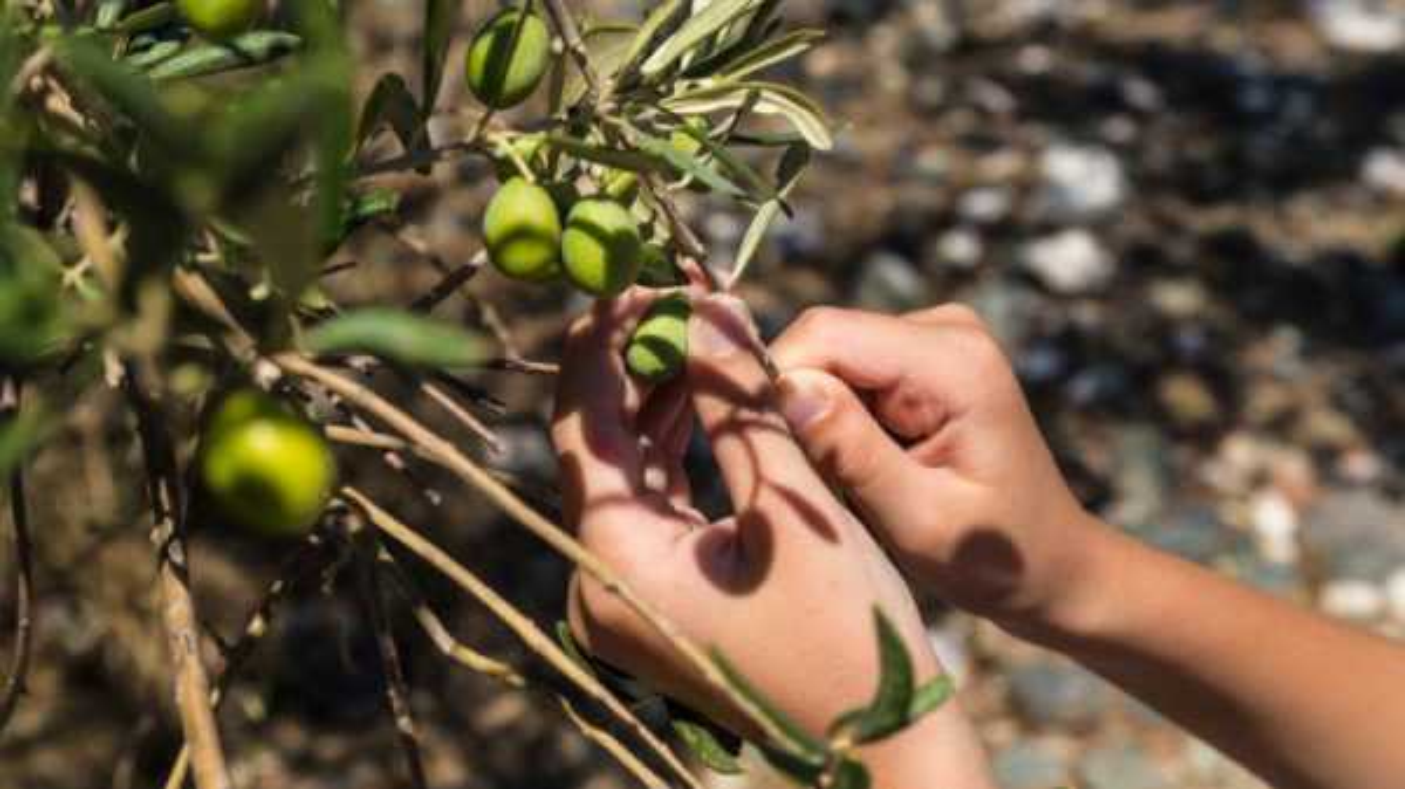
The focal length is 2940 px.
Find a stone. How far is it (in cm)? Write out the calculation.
Position in the image: (1059, 694)
Endpoints: (1010, 684), (1108, 705)
Size in pixels = √((1108 − 1010)² + (705 − 684)²) = 100 px
True size ≈ 4.7 cm
Depth = focal length × true size ÷ size in pixels = 2940 × 4.7 ÷ 100 = 138.2 cm
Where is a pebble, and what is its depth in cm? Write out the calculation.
Position in the image: (1068, 263)
Endpoints: (1019, 254), (1113, 270)
Size in pixels = √((1113 − 1019)² + (270 − 254)²) = 95 px
True size ≈ 5.4 cm
Depth = focal length × true size ÷ size in pixels = 2940 × 5.4 ÷ 95 = 167.1 cm
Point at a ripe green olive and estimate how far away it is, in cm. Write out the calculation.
Position in the image: (265, 467)
Endpoints: (221, 403), (310, 527)
Size in pixels = √((310 − 221)² + (527 − 403)²) = 153 px
True size ≈ 2.6 cm
Depth = focal length × true size ÷ size in pixels = 2940 × 2.6 ÷ 153 = 50.0 cm
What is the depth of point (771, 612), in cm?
69.1
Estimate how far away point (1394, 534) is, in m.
1.469
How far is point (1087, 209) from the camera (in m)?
1.707
